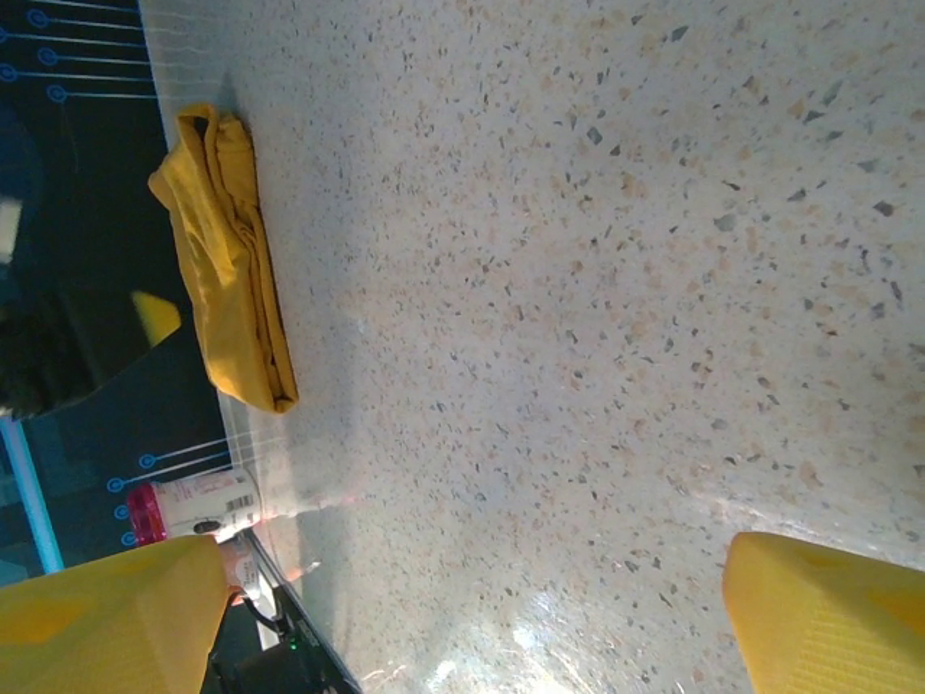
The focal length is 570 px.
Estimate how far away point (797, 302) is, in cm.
10.4
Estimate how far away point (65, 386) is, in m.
0.307
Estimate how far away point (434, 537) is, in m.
0.256
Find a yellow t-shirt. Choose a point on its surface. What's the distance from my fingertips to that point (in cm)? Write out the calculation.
Where the fingertips would meet: at (473, 563), depth: about 9.3 cm
Yellow t-shirt: at (224, 260), depth: about 37.3 cm
Forward = object depth - fingertip depth = 37.3 - 9.3 = 28.0 cm
Right of the fingertips: about -16.0 cm
Down from the fingertips: about -9.5 cm
Distance = sqrt(forward^2 + right^2 + down^2) = sqrt(28.0^2 + (-16.0)^2 + (-9.5)^2) = 33.6 cm
